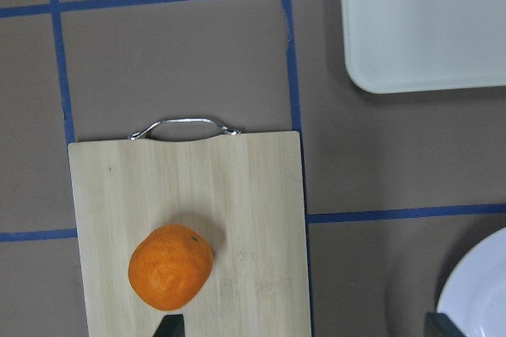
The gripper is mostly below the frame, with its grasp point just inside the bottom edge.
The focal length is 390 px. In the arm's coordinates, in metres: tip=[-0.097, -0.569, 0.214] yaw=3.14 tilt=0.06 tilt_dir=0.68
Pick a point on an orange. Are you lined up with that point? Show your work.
Orange: at (171, 262)
Going straight down, the gripper lands at: (294, 213)
Error right in the image ~ -0.100 m
Error up in the image ~ -0.028 m
Image right, in the arm's axes = (cos(yaw), sin(yaw)) = (cos(3.14), sin(3.14)) = (-1.000, 0.002)
Image up, in the arm's axes = (-sin(yaw), cos(yaw)) = (-0.002, -1.000)
Move = error right * image right + error up * image up = -0.100 * (-1.000, 0.002) + (-0.028) * (-0.002, -1.000) = (0.100, 0.028) m
New position = tip + move = (-0.097, -0.569) + (0.100, 0.028) = (0.003, -0.541) m
Distance to move = sqrt(0.100**2 + 0.028**2) = 0.104 m
Lined up (within 0.02 m)? 0.104 >= 0.02, so no
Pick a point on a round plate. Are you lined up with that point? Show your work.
Round plate: at (489, 297)
Going straight down, the gripper lands at: (294, 213)
Error right in the image ~ 0.178 m
Error up in the image ~ -0.079 m
Image right, in the arm's axes = (cos(yaw), sin(yaw)) = (cos(3.14), sin(3.14)) = (-1.000, 0.002)
Image up, in the arm's axes = (-sin(yaw), cos(yaw)) = (-0.002, -1.000)
Move = error right * image right + error up * image up = 0.178 * (-1.000, 0.002) + (-0.079) * (-0.002, -1.000) = (-0.178, 0.079) m
New position = tip + move = (-0.097, -0.569) + (-0.178, 0.079) = (-0.275, -0.490) m
Distance to move = sqrt((-0.178)**2 + 0.079**2) = 0.195 m
Lined up (within 0.02 m)? 0.195 >= 0.02, so no
